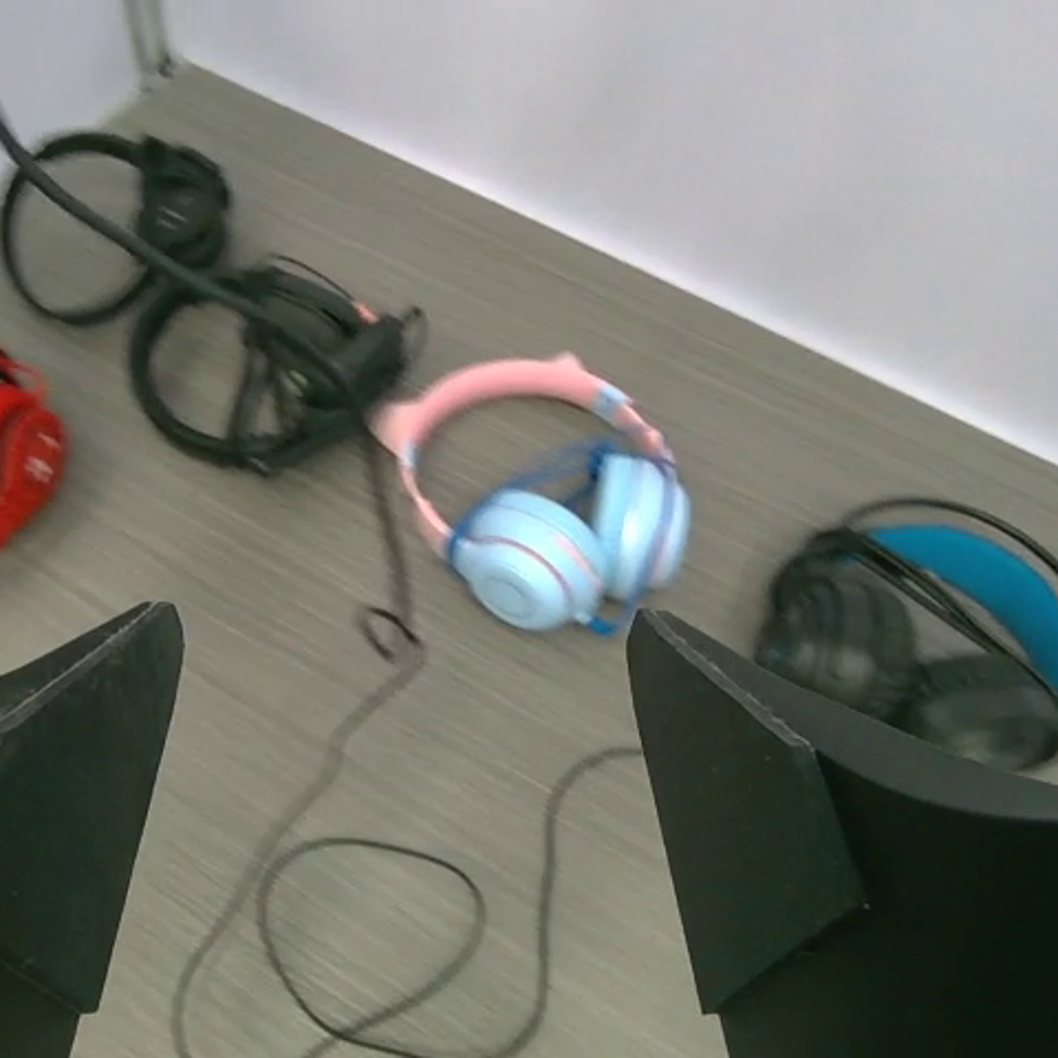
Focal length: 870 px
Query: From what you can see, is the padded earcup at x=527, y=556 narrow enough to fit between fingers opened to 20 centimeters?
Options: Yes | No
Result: Yes
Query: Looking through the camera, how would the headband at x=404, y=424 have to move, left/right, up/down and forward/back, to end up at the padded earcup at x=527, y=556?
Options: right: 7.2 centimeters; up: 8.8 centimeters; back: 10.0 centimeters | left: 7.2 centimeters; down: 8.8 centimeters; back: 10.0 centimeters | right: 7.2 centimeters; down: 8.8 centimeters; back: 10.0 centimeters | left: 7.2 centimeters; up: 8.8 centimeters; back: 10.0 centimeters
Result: right: 7.2 centimeters; down: 8.8 centimeters; back: 10.0 centimeters
